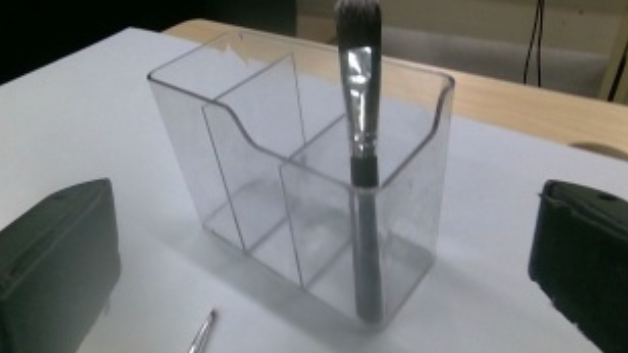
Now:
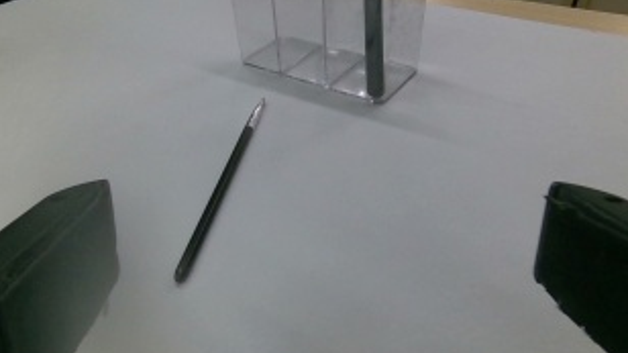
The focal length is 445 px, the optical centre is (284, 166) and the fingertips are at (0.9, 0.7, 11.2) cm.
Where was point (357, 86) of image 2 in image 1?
[344, 294]
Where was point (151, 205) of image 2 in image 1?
out of view
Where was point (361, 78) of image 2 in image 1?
[349, 288]
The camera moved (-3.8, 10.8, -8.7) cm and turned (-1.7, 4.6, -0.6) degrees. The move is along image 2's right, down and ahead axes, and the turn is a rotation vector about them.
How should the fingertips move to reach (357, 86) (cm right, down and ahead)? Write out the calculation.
Match in image 1: (344, 294)
Lens distortion: small
Corrected for the turn = (344, 294) rotated by (1.7, -4.6, 0.6) degrees = (306, 279)
Disparity in y = 279 − 86 = 193 px
Pixels from centre = 279 − 166 = 113 px
Depth = (focal length × move down − pixels from centre × move ahead) ÷ disparity = (445 × 10.8 − 113 × (-8.7)) ÷ 193 = (4806 − (-983.1)) ÷ 193 = 5789.1 ÷ 193 = 30.0 cm
Right of the camera = (x − centre x) × depth ÷ focal length = (357 − 284) × 30.0 ÷ 445 = 4.9 cm
Down from the camera = (y − centre y) × depth ÷ focal length = (86 − 166) × 30.0 ÷ 445 = -5.4 cm
Offset = (right, down, depth) − fingertips = (4.9, -5.4, 30.0) − (0.9, 0.7, 11.2) = (4.0, -6.1, 18.8) cm
Would the fingertips close on that exact spot? no
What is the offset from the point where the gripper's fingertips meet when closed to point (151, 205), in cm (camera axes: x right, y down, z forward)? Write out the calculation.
Match in image 1: out of view, so can't triangulate
Depth by eye ≈ 23.5 cm
Right of the camera = (x − centre x) × depth ÷ focal length = (151 − 284) × 23.5 ÷ 445 = -7.0 cm
Down from the camera = (y − centre y) × depth ÷ focal length = (205 − 166) × 23.5 ÷ 445 = 2.1 cm
Offset = (right, down, depth) − fingertips = (-7.0, 2.1, 23.5) − (0.9, 0.7, 11.2) = (-7.9, 1.4, 12.3) cm
Would the fingertips close on that exact spot? no
